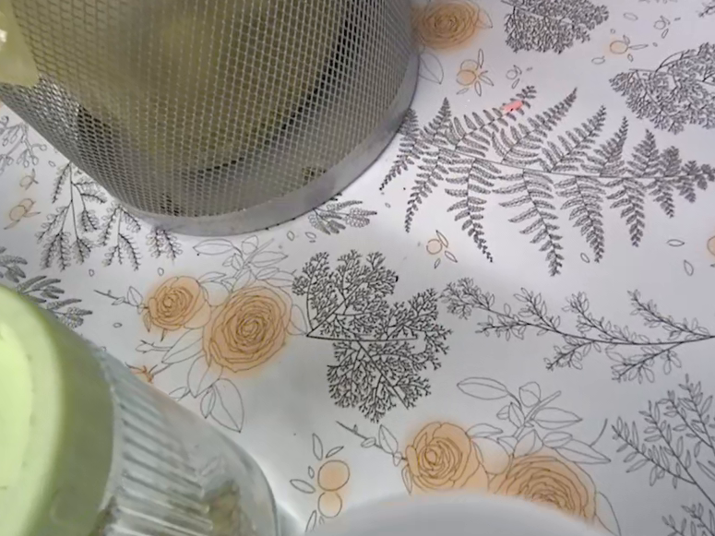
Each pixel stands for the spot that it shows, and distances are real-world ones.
Between point 32,141 and point 216,112, the distance is 8 inches.
From the viewpoint of this photo, point 648,473 is 9 inches away.
Between point 344,391 and point 32,141, the nearer to the camera turns out to be point 344,391.
In this image, the depth of point 216,112 is roughly 10 inches.
Looking through the camera, point 156,516 is about 6 inches away.
Point 488,363 is at a depth of 10 inches.
